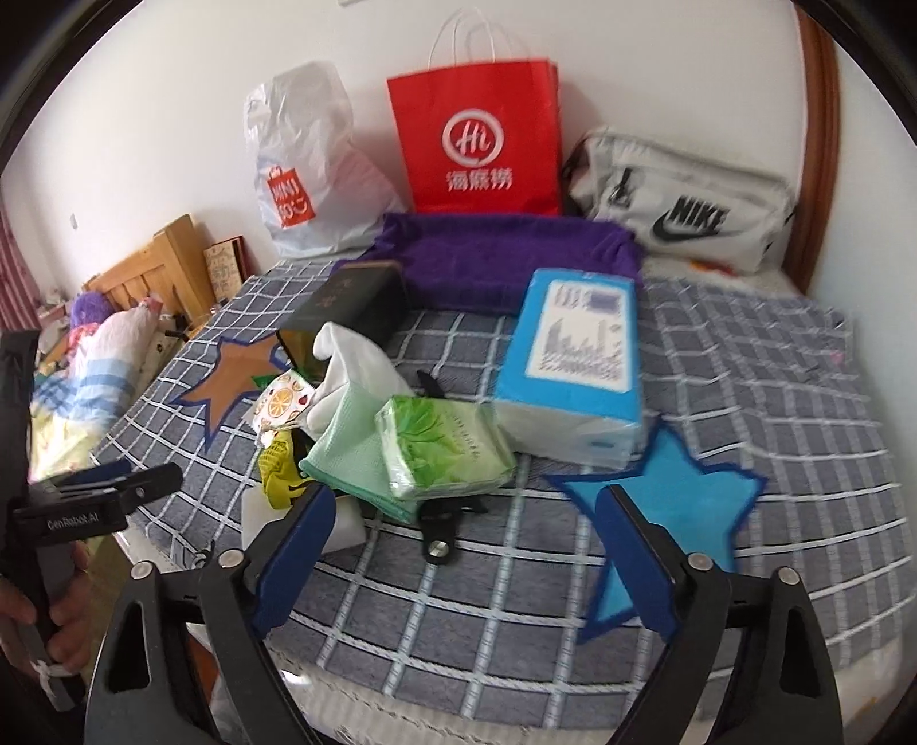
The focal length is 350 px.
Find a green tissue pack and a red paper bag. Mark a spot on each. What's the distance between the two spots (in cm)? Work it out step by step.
Green tissue pack: pixel (441, 449), depth ≈ 18.5 cm
Red paper bag: pixel (479, 130), depth ≈ 38.7 cm
Difference in the image plane ≈ 38.6 cm
Depth difference = 38.7 - 18.5 = 20.2 cm
Total distance = √(difference in the image plane² + depth difference²) = √(38.6² + 20.2²) = 43.6 cm
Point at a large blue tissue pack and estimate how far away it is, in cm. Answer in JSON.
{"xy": [568, 399], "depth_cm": 19.7}
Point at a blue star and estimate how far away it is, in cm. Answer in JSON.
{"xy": [702, 502], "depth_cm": 18.5}
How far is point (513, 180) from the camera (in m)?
0.432
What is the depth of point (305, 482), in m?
0.188
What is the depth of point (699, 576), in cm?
6.0
